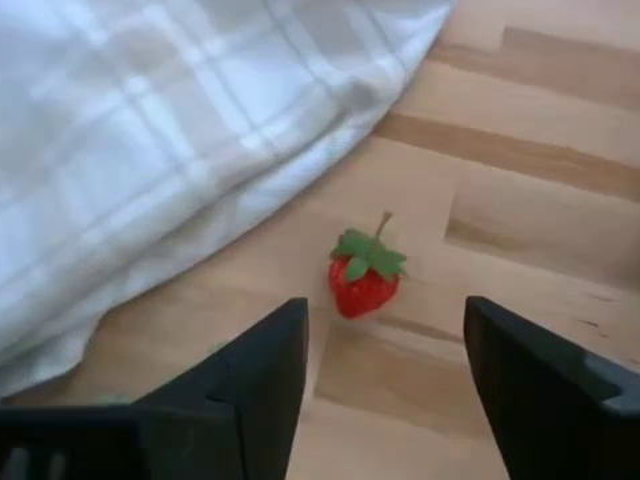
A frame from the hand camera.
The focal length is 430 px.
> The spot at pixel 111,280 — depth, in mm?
204 mm
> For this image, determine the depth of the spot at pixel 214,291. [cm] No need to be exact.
22 cm
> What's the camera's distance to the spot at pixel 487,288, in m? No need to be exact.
0.21 m
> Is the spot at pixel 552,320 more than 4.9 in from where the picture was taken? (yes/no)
yes
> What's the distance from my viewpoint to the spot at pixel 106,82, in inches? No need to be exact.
8 in
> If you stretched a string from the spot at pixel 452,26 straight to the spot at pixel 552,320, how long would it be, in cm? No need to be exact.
16 cm
